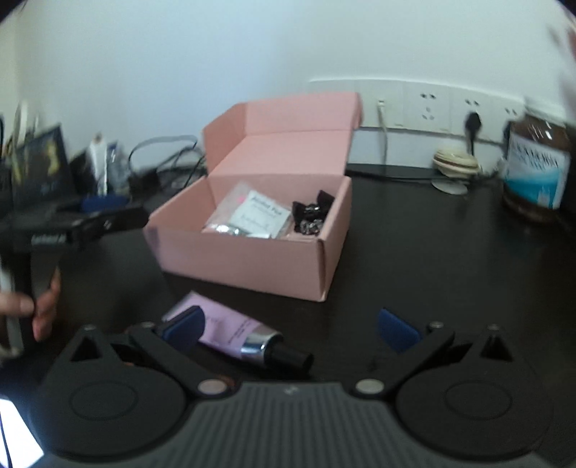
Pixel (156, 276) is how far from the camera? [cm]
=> 24.9
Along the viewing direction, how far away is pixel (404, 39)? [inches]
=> 12.7
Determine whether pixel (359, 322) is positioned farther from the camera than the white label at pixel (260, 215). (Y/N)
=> N
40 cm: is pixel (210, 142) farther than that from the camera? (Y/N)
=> N
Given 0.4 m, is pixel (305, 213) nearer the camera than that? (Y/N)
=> Y
